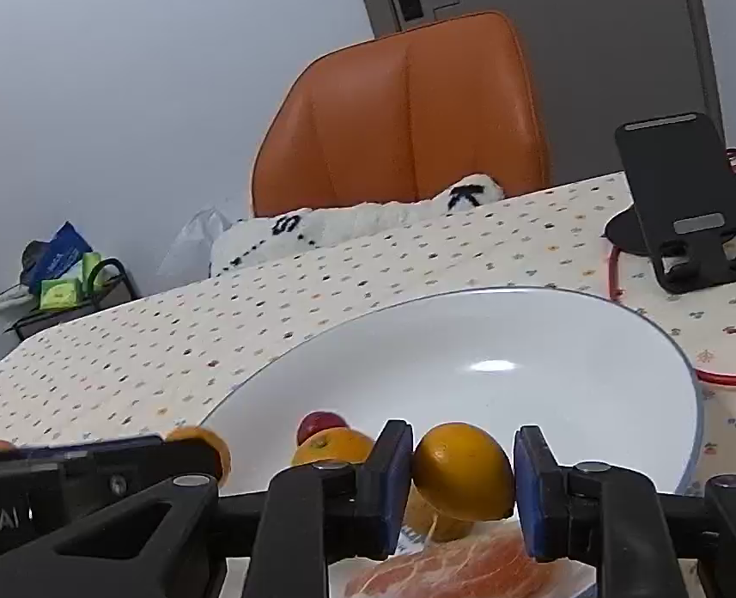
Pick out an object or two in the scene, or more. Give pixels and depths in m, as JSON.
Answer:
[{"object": "yellower citrus", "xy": [462, 470], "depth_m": 0.122}]

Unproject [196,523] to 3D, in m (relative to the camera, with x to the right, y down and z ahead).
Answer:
(-0.024, 0.030, 0.082)

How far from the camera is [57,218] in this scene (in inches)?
79.64

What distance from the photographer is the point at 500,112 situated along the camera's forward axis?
70.6cm

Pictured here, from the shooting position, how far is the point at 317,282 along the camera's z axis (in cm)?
50.8

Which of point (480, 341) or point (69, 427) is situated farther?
point (69, 427)

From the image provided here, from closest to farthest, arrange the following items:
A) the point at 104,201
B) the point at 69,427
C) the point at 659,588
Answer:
the point at 659,588, the point at 69,427, the point at 104,201

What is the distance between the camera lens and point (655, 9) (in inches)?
58.01

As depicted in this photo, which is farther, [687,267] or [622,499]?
[687,267]

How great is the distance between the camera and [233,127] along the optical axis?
1.809 m

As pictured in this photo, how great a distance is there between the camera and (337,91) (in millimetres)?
904

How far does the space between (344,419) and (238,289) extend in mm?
283

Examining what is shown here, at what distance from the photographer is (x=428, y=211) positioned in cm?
75.4

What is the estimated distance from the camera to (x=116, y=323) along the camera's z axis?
1.947ft

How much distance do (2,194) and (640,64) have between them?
2126 millimetres

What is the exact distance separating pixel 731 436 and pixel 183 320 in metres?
0.443

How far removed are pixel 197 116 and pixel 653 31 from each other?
1319mm

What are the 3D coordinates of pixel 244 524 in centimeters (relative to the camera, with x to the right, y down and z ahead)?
(-1.9, 3.3, 9.0)
